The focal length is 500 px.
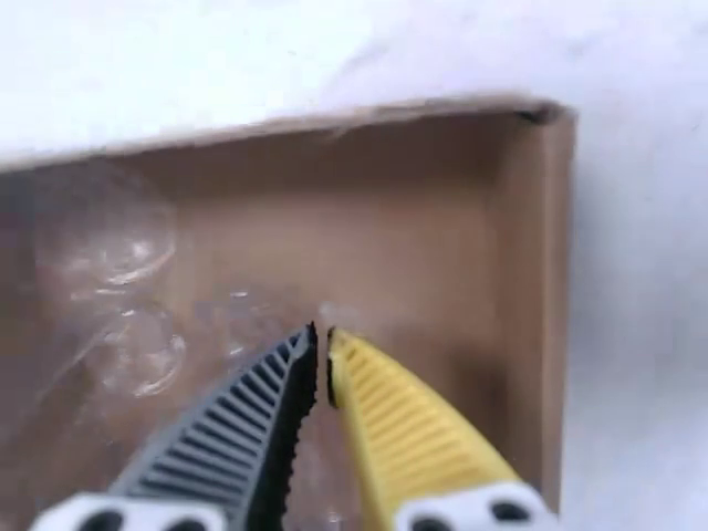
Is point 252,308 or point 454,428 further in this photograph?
point 252,308

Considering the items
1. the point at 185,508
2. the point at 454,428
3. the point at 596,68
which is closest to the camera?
the point at 185,508

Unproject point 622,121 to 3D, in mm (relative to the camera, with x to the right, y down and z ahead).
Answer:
(72, -39, 135)

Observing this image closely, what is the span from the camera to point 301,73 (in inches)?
5.34

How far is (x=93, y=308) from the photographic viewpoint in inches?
6.56

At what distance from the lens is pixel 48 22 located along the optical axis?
13.5 cm

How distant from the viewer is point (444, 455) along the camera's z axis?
0.297 feet

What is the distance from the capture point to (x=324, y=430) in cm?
17.3

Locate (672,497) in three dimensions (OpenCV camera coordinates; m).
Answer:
(0.113, 0.083, 0.177)

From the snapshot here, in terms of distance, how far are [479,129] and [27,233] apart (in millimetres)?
142

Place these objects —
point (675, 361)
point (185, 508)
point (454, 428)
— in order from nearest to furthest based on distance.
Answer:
point (185, 508), point (454, 428), point (675, 361)

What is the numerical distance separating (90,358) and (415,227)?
12.0 centimetres

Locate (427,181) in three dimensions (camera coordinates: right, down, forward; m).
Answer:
(0.021, -0.024, 0.144)

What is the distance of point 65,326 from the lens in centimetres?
16.9

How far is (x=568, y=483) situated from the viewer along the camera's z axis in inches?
7.03

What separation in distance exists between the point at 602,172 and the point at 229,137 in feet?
0.345

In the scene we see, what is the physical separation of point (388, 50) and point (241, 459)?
0.345 ft

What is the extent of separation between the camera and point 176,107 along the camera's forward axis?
0.142 m

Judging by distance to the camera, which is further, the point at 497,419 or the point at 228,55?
the point at 497,419

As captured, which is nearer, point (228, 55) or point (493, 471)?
point (493, 471)

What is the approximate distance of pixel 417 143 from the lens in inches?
5.51

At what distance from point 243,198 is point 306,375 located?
59 millimetres
